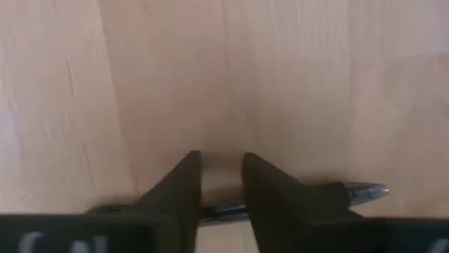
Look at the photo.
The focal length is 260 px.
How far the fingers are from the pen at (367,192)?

About 5.6 cm.

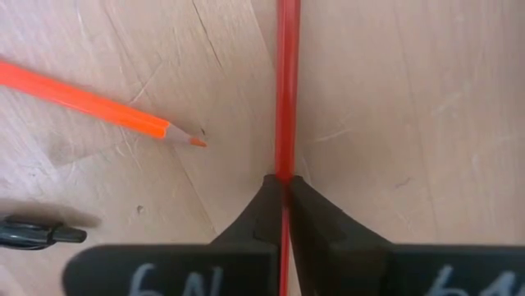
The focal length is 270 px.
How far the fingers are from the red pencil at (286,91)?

About 4.0 cm.

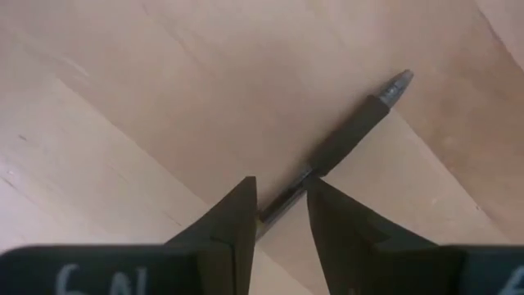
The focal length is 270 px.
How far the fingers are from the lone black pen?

About 3.1 cm.

